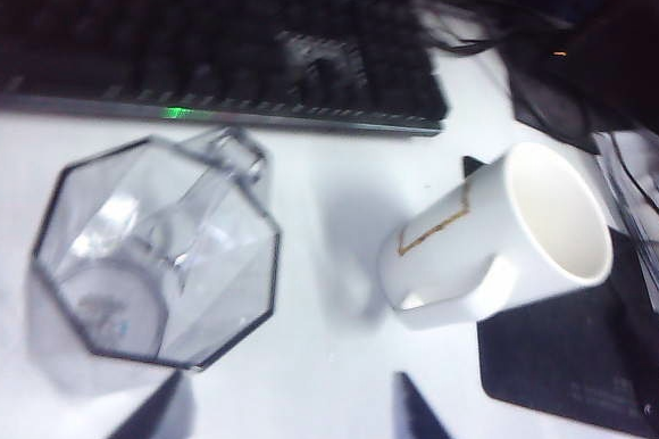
Query: Where along the depth axis is the cup near (518, 235), counting from the camera?
A) 473 millimetres
B) 257 millimetres
C) 139 millimetres
D) 872 millimetres
Result: B)
Query: Length of the straight line joining the handle near (488, 296) and the cup near (518, 235)?
A) 63 millimetres
B) 34 millimetres
C) 118 millimetres
D) 18 millimetres
Result: B)
Query: Find the distance between the handle near (488, 296) and the camera.
A) 252 millimetres
B) 79 millimetres
C) 44 millimetres
D) 141 millimetres
Result: A)
Query: Can you estimate how long the cup near (518, 235) is?
A) 284 millimetres
B) 140 millimetres
C) 578 millimetres
Result: B)
Query: Could a parallel gripper set to 100 millimetres close around the cup near (518, 235)?
A) No
B) Yes
Result: B)
